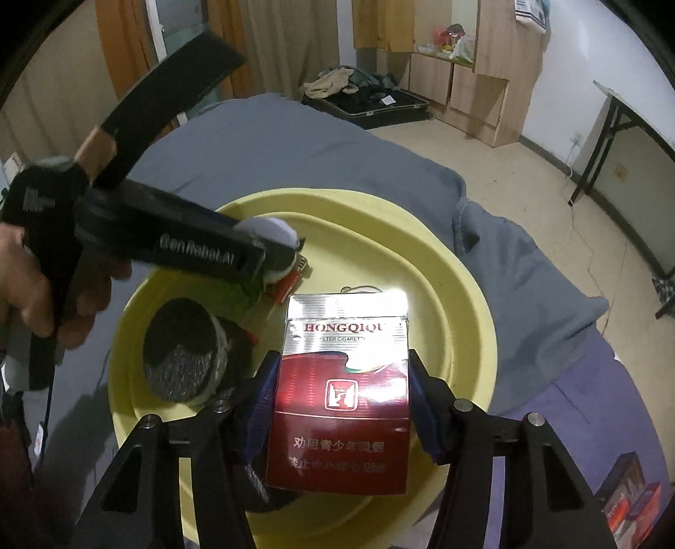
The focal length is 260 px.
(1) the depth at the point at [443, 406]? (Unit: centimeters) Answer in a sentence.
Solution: The point at [443, 406] lies at roughly 7.5 cm from the camera.
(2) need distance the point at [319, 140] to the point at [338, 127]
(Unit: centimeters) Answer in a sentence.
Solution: Taking depth into account, the point at [319, 140] and the point at [338, 127] are 6.4 cm apart.
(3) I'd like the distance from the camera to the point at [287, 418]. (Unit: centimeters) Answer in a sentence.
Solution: Measured from the camera, the point at [287, 418] is 9.2 cm away.
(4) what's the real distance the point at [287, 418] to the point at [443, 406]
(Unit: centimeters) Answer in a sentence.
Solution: Going straight from the point at [287, 418] to the point at [443, 406] covers 5.8 cm.
